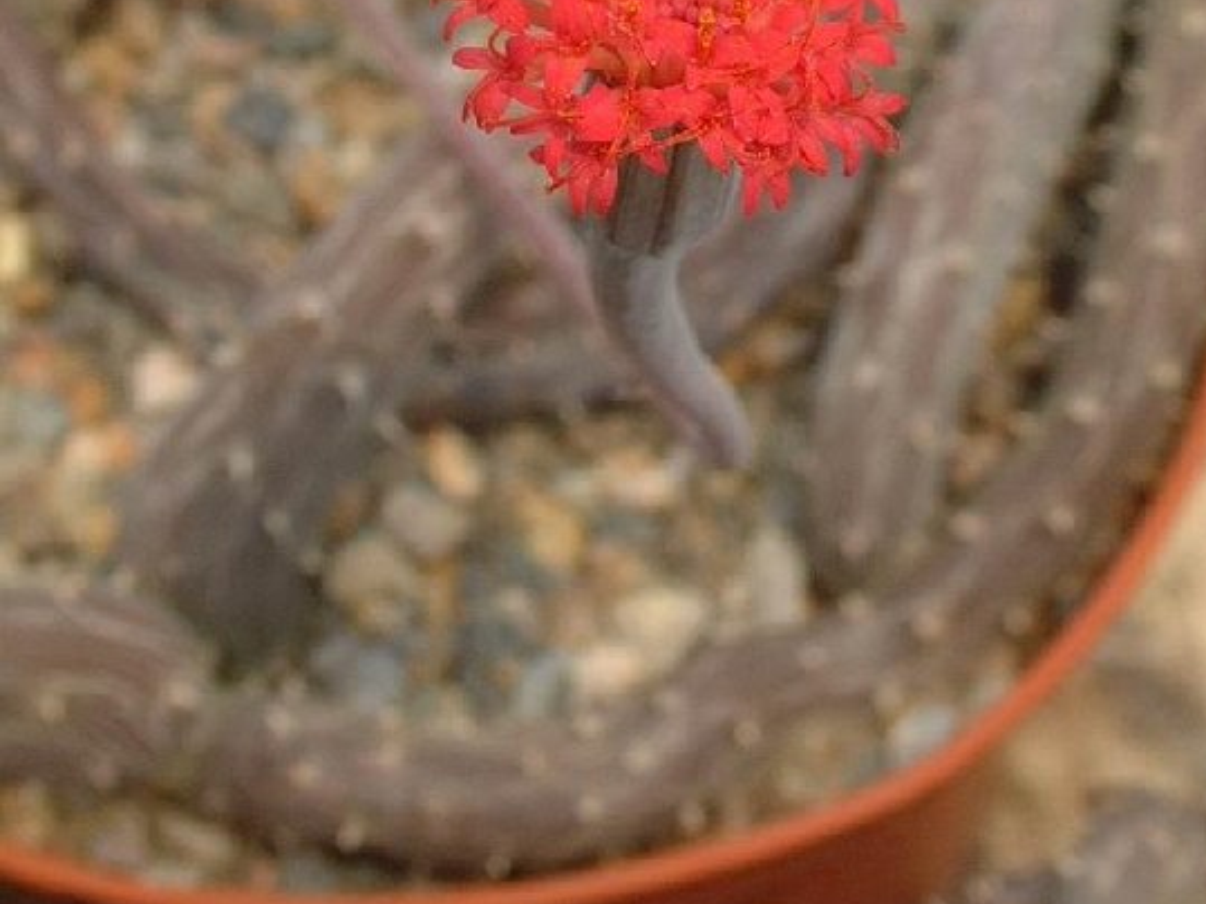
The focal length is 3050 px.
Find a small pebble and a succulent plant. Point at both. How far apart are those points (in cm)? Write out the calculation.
Small pebble: pixel (374, 582), depth ≈ 34.1 cm
Succulent plant: pixel (415, 249), depth ≈ 33.0 cm
Gap in the image plane ≈ 3.8 cm
Depth gap = 34.1 − 33.0 = 1.1 cm
Straight-line distance = √(gap in the image plane² + depth gap²) = √(3.8² + 1.1²) = 4.0 cm
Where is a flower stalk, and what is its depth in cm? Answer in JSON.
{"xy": [679, 52], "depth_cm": 23.4}
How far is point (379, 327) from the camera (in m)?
0.33
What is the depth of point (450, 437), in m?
0.35
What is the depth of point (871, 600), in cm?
33.8
